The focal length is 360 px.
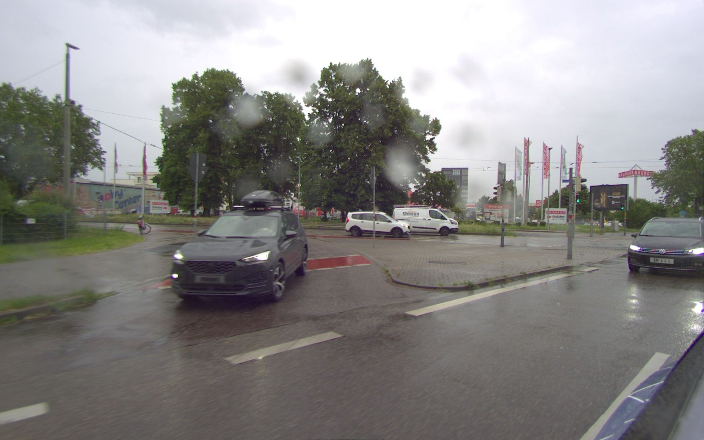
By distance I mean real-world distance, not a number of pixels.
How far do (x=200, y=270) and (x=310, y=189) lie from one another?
141 feet

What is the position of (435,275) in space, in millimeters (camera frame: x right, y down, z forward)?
(2168, 1417, 8922)

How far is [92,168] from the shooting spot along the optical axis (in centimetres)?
7081

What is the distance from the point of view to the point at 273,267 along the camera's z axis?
6250mm

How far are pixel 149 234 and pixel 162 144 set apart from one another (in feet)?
143

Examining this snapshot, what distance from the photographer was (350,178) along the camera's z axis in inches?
2028

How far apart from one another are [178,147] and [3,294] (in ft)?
195

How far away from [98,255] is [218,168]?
47.0 meters

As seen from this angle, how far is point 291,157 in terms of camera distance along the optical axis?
64216 millimetres

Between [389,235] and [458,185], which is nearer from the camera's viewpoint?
[389,235]

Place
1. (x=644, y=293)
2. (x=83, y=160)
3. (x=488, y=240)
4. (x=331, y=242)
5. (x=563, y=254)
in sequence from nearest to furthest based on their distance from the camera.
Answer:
(x=644, y=293)
(x=563, y=254)
(x=331, y=242)
(x=488, y=240)
(x=83, y=160)

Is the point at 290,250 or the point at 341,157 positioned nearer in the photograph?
the point at 290,250

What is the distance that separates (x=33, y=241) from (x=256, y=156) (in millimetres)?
44681

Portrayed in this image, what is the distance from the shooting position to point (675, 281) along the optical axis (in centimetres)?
984

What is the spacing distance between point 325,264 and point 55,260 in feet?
25.6

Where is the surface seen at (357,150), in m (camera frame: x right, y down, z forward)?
(1.39, -8.57, 49.26)

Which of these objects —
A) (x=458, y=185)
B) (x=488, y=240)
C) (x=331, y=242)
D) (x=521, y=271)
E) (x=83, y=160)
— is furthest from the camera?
(x=83, y=160)

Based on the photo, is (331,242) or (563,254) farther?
(331,242)

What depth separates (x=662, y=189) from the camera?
47801mm

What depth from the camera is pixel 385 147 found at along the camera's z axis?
5040 centimetres

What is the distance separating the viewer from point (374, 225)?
24183 millimetres

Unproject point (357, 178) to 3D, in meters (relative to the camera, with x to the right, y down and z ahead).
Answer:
(1.36, -4.84, 49.16)

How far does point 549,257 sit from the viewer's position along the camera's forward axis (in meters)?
13.8
